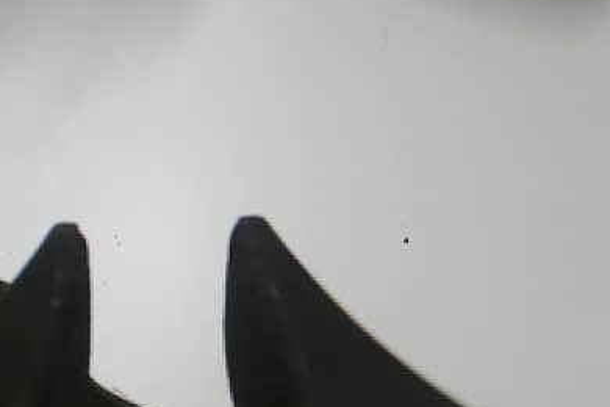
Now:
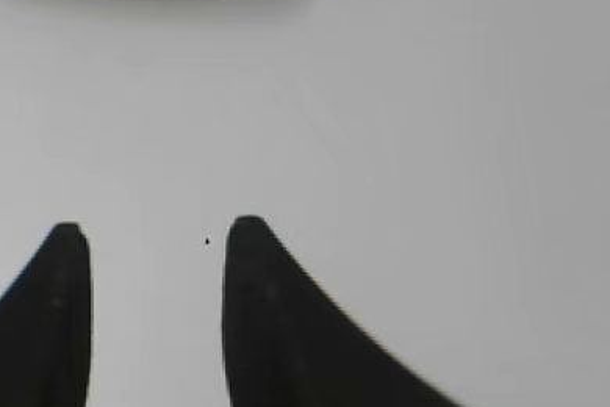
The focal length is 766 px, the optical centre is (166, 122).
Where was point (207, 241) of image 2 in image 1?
[406, 239]
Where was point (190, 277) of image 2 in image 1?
[376, 269]
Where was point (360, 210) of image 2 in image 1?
[587, 268]
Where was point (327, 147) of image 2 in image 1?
[571, 189]
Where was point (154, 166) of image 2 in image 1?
[372, 145]
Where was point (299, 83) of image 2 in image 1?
[561, 109]
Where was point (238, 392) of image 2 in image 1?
on the gripper
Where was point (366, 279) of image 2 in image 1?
[570, 343]
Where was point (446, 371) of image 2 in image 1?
out of view
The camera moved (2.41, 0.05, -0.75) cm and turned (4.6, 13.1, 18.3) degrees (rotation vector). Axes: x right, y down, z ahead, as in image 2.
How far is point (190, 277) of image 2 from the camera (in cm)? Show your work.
In image 1: (376, 269)
Lens distortion: small
Without the rotation = (376, 269) rotated by (-4.6, -13.1, -18.3) degrees = (244, 281)
Parallax in x = 244 - 190 = 54 px
Pixels from centre = 244 - 166 = 78 px
Depth = (focal length · move right - pixels from centre · move ahead) / parallax = (766 · 2.41 - 78 · (-0.75)) / 54 = (1846.06 - (-58.5)) / 54 = 1904.56 / 54 = 35.3 cm
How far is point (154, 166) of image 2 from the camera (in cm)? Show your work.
In image 1: (372, 145)
Lens distortion: small
Without the rotation = (372, 145) rotated by (-4.6, -13.1, -18.3) degrees = (202, 168)
Parallax in x = 202 - 154 = 48 px
Pixels from centre = 202 - 166 = 36 px
Depth = (focal length · move right - pixels from centre · move ahead) / parallax = (766 · 2.41 - 36 · (-0.75)) / 48 = (1846.06 - (-27)) / 48 = 1873.06 / 48 = 39.0 cm
